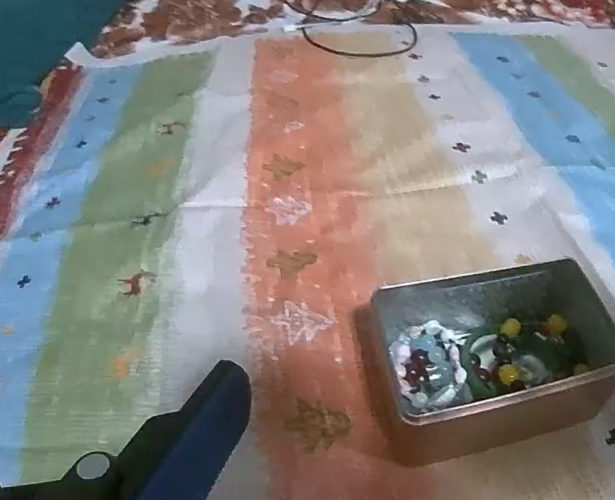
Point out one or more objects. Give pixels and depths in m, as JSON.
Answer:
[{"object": "jewelry", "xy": [479, 359], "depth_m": 0.310}, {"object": "tin", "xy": [591, 319], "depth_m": 0.277}]

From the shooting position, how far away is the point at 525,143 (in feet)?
1.64

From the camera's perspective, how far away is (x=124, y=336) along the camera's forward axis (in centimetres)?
36.5

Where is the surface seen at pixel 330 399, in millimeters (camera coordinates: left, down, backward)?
(-12, 96, -309)

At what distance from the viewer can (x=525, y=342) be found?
1.042ft

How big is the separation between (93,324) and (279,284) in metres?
0.16

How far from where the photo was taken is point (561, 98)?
1.878ft

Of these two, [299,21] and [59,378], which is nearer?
[59,378]

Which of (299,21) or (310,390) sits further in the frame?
(299,21)

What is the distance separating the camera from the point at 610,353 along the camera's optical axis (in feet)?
0.83

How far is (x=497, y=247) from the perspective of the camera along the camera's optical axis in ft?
1.31

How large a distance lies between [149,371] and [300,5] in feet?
2.34

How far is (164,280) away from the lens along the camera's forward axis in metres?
0.40

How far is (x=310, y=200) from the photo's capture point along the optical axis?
0.46 metres

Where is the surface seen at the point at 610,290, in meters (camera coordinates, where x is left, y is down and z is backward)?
(-0.244, 0.036, -0.345)

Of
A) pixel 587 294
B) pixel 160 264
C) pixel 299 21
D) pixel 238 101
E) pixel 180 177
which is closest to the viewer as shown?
pixel 587 294

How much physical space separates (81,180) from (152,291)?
0.21 metres

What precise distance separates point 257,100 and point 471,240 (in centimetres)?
33.6
